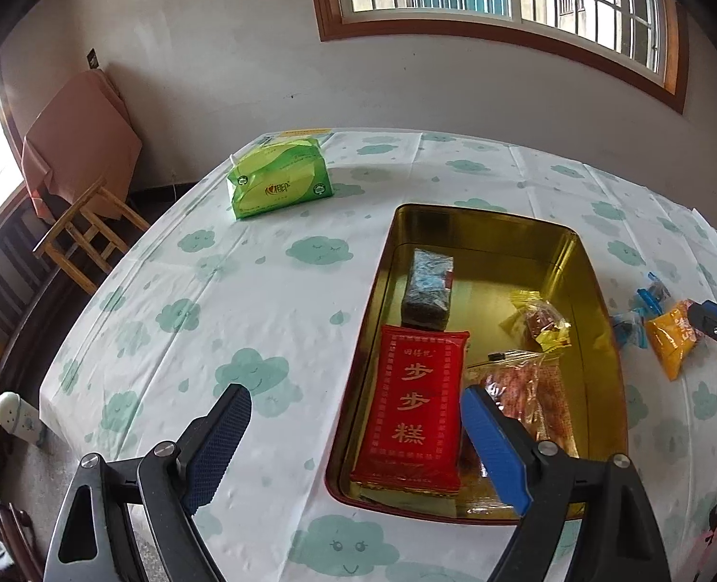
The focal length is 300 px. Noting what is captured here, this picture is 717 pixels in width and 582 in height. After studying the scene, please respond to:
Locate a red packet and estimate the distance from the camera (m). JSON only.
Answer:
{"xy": [415, 404], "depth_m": 0.161}

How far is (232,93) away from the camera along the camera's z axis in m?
1.162

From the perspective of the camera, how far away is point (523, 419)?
141 mm

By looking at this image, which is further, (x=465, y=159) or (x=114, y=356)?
(x=465, y=159)

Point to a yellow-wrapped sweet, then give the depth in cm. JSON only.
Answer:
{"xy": [540, 322], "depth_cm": 19.5}

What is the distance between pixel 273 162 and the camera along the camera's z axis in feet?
1.129

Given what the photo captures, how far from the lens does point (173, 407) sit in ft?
0.664

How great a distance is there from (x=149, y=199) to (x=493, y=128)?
2451 mm

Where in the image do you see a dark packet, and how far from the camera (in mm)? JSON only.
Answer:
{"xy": [427, 288], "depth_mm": 217}

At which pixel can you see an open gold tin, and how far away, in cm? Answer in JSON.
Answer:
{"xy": [478, 217], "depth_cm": 24.6}

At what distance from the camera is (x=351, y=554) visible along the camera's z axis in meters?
0.126

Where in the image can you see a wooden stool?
(85,231)

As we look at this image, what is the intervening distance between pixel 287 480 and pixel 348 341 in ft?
0.382

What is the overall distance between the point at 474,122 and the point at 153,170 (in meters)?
2.146

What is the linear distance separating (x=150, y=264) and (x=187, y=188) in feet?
5.964

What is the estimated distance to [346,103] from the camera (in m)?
1.089

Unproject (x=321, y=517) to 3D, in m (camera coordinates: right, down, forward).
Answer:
(-0.023, 0.141, 0.144)

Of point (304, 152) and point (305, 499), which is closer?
point (305, 499)

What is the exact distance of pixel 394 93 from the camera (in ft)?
3.266

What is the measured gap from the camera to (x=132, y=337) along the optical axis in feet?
0.846

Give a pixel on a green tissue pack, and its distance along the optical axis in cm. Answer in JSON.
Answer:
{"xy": [278, 178], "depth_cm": 34.3}

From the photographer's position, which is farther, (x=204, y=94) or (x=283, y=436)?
(x=204, y=94)

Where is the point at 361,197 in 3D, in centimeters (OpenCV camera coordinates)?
(0.4, -11.9, 36.4)
